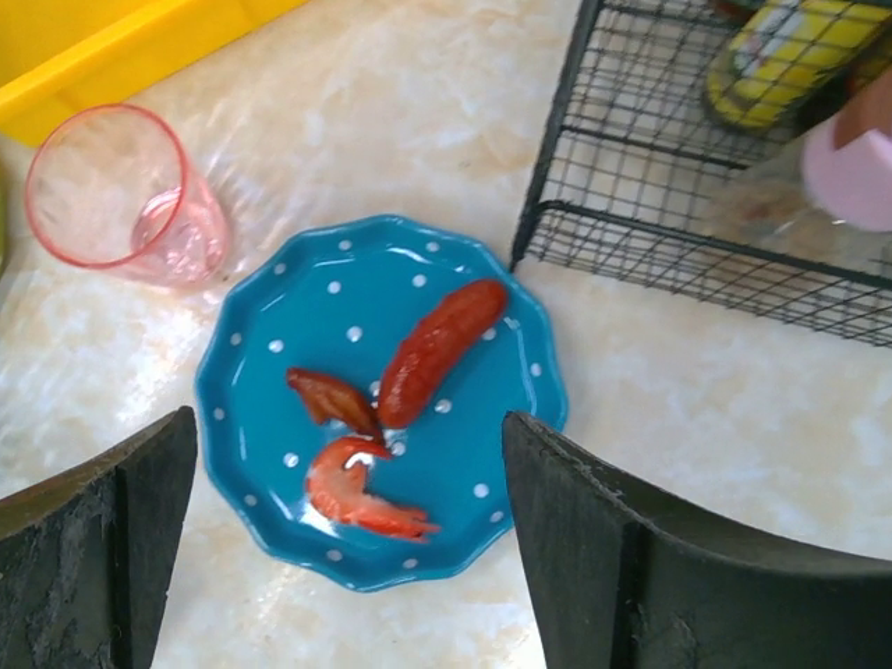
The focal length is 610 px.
**how far to the blue plate at column 325, row 310 from the fingertips
Reply in plain English.**
Close to 20.1 cm.

**how far to the pink cup at column 123, row 208 from the fingertips
Reply in plain English.**
Close to 29.6 cm.

